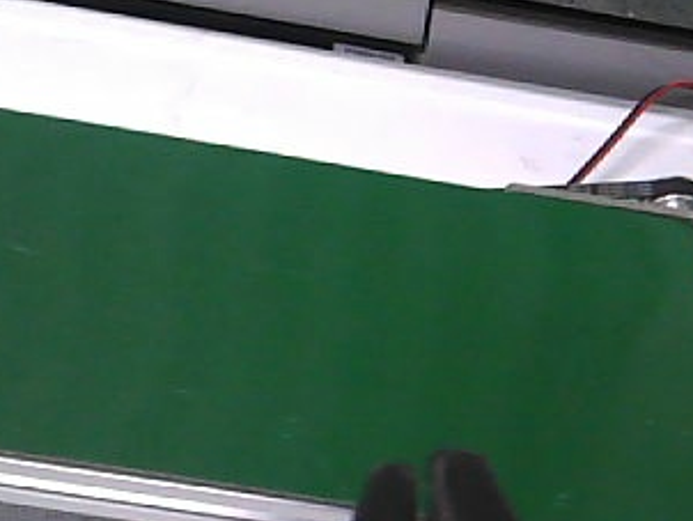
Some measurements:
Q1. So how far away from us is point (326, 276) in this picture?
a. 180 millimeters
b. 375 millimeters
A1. b.

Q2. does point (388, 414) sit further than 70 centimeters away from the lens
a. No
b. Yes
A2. a.

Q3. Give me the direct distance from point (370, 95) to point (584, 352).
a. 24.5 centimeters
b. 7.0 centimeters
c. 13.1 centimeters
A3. a.

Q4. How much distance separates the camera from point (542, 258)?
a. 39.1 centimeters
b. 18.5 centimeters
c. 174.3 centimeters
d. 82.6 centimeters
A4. a.

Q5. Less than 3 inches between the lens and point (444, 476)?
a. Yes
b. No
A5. b.

